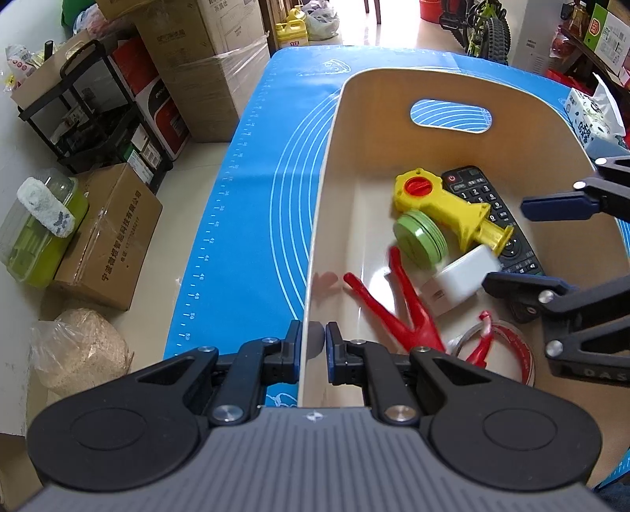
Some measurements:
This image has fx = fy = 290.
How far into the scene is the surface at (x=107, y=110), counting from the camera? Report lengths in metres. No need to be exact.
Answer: ~0.74 metres
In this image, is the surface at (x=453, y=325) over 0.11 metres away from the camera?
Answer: yes
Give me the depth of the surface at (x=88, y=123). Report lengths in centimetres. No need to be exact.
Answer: ~66 centimetres
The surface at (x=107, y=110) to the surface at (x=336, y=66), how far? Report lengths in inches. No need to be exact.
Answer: ~34 inches
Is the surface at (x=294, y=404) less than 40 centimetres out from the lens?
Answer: yes
